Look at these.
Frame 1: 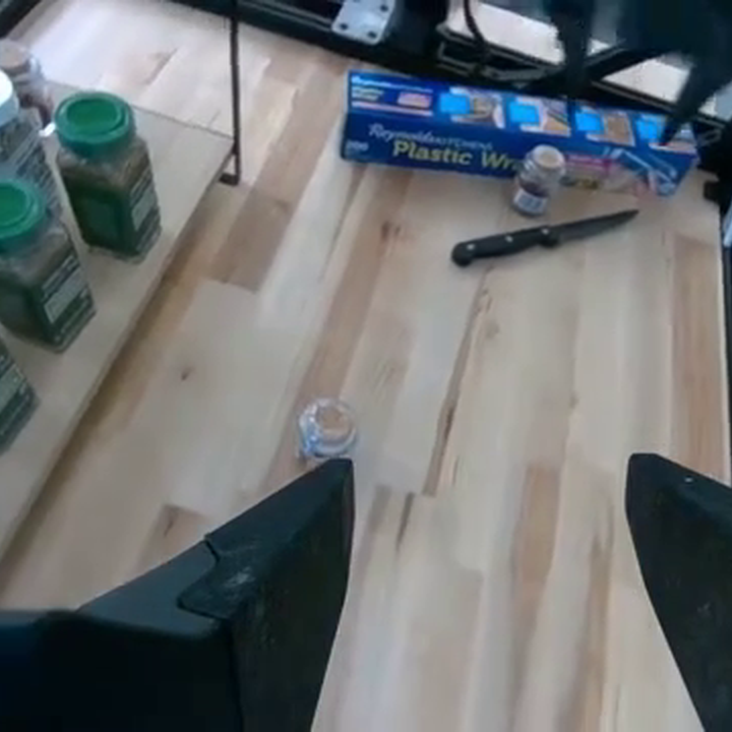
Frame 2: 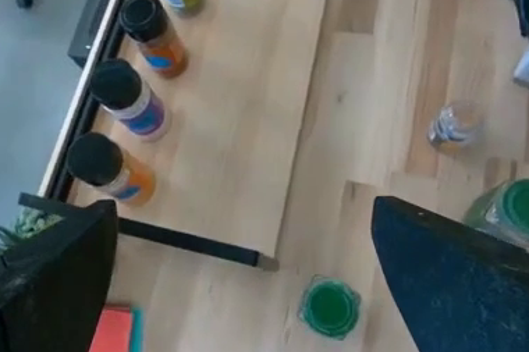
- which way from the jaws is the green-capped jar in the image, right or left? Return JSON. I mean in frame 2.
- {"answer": "right"}
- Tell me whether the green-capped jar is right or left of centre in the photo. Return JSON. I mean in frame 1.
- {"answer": "left"}
